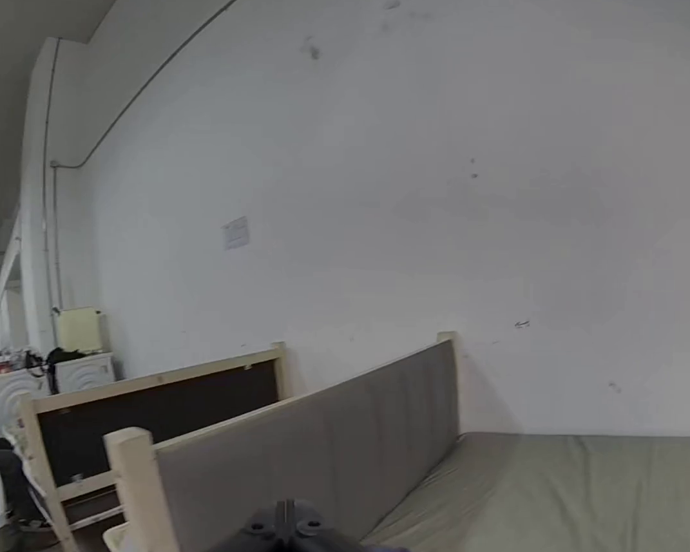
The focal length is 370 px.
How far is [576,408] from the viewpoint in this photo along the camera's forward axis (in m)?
1.072

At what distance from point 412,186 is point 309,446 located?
1136 mm

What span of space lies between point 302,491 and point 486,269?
102.5 cm

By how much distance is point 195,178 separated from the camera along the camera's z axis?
2.234m

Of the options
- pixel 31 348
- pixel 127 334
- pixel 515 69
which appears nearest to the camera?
pixel 515 69

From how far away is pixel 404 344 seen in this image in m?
1.453

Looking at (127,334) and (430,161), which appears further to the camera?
(127,334)

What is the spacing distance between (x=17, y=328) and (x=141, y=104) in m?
4.053

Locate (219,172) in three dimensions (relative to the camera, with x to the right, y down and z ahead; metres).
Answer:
(-0.727, -0.650, 2.094)

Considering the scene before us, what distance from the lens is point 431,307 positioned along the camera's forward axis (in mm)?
1395

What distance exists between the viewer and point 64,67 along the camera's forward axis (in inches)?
137.01

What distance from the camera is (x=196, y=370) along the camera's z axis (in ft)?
4.465

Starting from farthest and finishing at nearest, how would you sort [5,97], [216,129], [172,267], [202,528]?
[5,97], [172,267], [216,129], [202,528]

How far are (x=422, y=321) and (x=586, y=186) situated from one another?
79.4 cm

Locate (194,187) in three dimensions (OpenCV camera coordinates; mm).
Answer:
(-946, -609, 2236)

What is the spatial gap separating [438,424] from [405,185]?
906mm

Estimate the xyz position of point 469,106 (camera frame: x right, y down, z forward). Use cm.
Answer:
(48.9, -66.4, 130.8)

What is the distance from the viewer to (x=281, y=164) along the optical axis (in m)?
1.815

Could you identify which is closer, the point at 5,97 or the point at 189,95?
the point at 189,95

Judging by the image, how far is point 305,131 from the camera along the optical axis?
5.683ft

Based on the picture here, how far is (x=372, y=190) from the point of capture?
153.6cm

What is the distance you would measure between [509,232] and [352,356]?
82.9cm

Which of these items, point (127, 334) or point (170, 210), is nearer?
point (170, 210)
